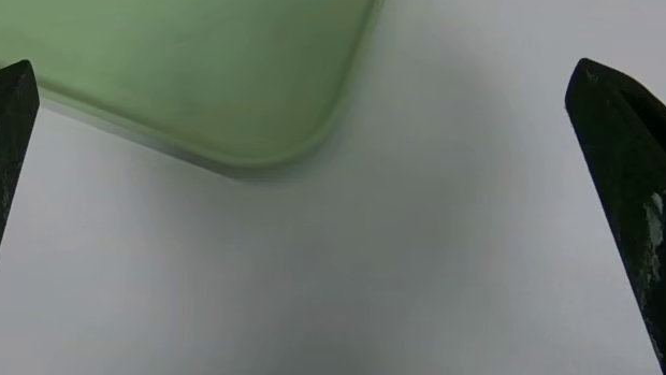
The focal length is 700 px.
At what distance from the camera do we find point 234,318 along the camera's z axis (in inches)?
9.30

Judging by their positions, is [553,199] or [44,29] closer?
[553,199]

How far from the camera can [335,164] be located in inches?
9.47

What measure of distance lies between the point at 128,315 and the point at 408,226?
10.1 centimetres

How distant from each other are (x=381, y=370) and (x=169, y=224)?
0.086m

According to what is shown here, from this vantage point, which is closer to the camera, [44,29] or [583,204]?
[583,204]

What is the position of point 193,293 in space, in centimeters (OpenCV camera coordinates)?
(-4.8, 3.6, 23.9)

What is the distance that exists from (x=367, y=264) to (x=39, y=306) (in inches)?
4.66

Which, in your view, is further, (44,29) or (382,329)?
(44,29)

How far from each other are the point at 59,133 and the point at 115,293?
0.213 ft

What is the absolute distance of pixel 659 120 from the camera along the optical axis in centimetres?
10.4

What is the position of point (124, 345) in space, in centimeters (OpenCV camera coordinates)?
(-7.2, 5.4, 23.9)

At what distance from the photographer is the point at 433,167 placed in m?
0.237

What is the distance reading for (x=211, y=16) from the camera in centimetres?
25.2

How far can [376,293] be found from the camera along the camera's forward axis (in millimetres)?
233

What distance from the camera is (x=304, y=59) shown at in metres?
0.246

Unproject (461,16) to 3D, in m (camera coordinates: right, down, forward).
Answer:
(0.043, -0.059, 0.243)

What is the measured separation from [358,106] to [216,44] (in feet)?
0.188

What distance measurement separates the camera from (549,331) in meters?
0.225

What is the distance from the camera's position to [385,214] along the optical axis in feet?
0.774

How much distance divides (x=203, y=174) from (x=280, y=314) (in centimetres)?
5.5
